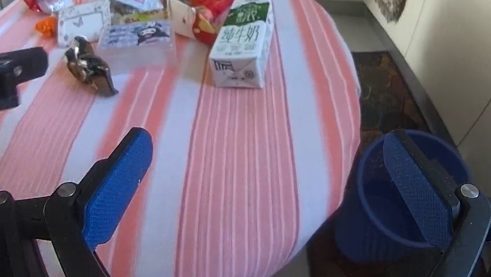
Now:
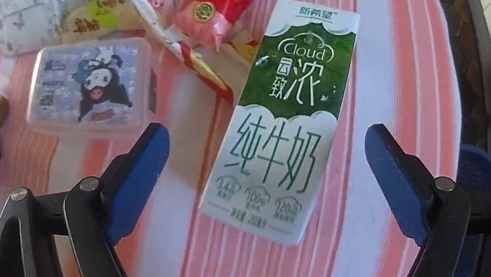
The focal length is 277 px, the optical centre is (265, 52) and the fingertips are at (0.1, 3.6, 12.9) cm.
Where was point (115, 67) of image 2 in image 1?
[157, 27]
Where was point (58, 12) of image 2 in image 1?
[110, 18]
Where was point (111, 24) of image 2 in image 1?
[148, 19]
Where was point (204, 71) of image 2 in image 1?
[204, 24]
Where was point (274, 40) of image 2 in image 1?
[234, 9]
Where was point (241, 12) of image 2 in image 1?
[217, 15]
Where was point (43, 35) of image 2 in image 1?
[96, 30]
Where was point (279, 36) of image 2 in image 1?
[235, 8]
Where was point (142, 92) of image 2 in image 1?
[173, 37]
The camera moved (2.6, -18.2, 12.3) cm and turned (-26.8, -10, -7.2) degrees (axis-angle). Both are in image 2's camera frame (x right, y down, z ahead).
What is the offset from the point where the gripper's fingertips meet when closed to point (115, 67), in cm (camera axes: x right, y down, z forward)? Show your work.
Match in image 1: (157, 27)
Lens distortion: large, but it mostly cancels out here
Corrected for the turn = (157, 27) rotated by (26.8, 10, 7.2) degrees = (210, -128)
Parallax in y = -128 - 67 = -195 px
Pixels from centre = -128 - 52 = -180 px
Depth = (focal length * move down - pixels from centre * move ahead) / parallax = (277 * (-18.2) - (-180) * 12.3) / (-195) = (-5041.4 - (-2214)) / (-195) = -2827.4 / (-195) = 14.5 cm
Right of the camera: about -8.8 cm
Down from the camera: about 0.9 cm
From the fingertips = (right, down, depth) - fingertips = (-8.8, 0.9, 14.5) - (0.1, 3.6, 12.9) = (-8.9, -2.7, 1.6) cm
Would the fingertips close on that exact spot? no
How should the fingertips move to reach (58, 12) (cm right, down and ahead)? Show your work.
Match in image 1: (110, 18)
Lens distortion: large, but it mostly cancels out here
Corrected for the turn = (110, 18) rotated by (26.8, 10, 7.2) degrees = (160, -144)
Parallax in y = -144 - 12 = -156 px
Pixels from centre = -144 - 52 = -196 px
Depth = (focal length * move down - pixels from centre * move ahead) / parallax = (277 * (-18.2) - (-196) * 12.3) / (-156) = (-5041.4 - (-2410.8)) / (-156) = -2630.6 / (-156) = 16.9 cm
Right of the camera: about -16.1 cm
Down from the camera: about -3.0 cm
From the fingertips = (right, down, depth) - fingertips = (-16.1, -3.0, 16.9) - (0.1, 3.6, 12.9) = (-16.2, -6.6, 4.0) cm
Would the fingertips close on that exact spot? no
